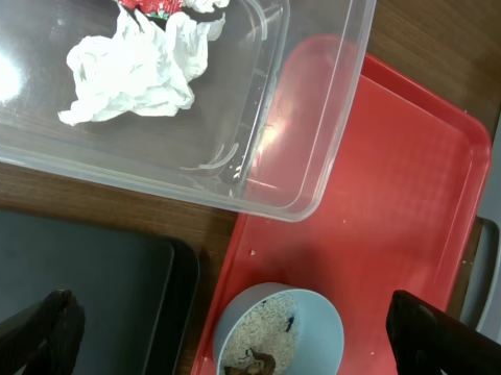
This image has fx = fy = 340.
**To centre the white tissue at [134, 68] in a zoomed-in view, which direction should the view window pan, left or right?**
Left.

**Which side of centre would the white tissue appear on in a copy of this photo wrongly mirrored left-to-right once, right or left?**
Right.

